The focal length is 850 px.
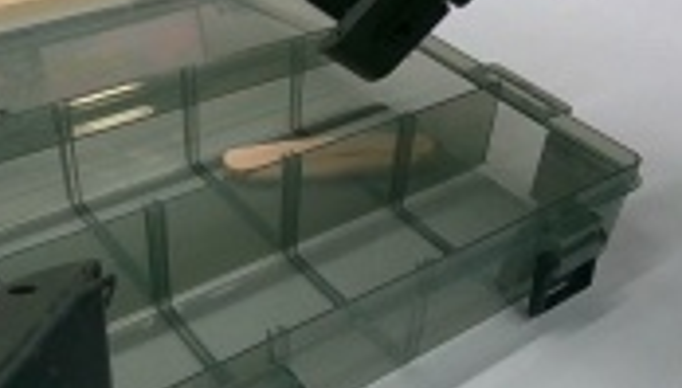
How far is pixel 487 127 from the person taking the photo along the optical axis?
328 millimetres

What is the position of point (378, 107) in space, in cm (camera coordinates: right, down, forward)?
(1.6, -3.7, 37.4)

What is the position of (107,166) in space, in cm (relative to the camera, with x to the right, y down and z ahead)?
(-8.4, -1.0, 30.7)

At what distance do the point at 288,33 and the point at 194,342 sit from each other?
0.215 m

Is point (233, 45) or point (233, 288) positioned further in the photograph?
point (233, 45)

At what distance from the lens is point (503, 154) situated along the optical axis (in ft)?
1.083

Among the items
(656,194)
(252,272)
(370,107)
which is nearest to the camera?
(252,272)

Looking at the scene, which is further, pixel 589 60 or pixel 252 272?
pixel 589 60

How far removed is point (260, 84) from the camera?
0.332 m

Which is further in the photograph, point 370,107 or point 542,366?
point 370,107

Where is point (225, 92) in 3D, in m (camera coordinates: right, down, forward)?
(-0.043, -0.038, 0.323)

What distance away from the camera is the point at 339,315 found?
214 mm

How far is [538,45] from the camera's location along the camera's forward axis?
0.445 m

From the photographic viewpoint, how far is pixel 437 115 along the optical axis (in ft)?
0.998

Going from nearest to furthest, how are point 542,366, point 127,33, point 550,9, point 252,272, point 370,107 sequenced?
point 542,366, point 252,272, point 370,107, point 127,33, point 550,9

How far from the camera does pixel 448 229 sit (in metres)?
0.312

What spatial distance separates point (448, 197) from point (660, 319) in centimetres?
8.9

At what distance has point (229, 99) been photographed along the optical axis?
32.7cm

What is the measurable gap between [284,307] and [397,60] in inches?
3.56

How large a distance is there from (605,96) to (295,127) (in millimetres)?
154

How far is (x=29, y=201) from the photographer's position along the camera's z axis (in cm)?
30.2

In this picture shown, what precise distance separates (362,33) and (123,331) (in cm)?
12.1

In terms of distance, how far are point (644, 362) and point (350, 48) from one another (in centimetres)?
13.8
